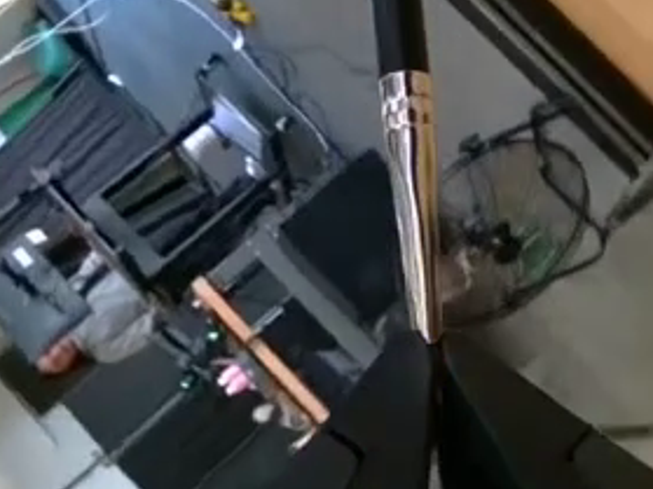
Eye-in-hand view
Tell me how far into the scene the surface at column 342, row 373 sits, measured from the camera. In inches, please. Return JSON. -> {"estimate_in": 122.9}
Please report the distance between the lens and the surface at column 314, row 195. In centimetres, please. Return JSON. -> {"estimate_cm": 287.2}
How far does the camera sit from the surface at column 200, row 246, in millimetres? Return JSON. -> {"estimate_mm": 3291}
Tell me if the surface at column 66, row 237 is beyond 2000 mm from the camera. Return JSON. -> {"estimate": true}
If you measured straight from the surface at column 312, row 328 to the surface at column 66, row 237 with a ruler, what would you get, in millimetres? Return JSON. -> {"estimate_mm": 1113}
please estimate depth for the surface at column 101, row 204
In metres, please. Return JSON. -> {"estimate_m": 3.278}
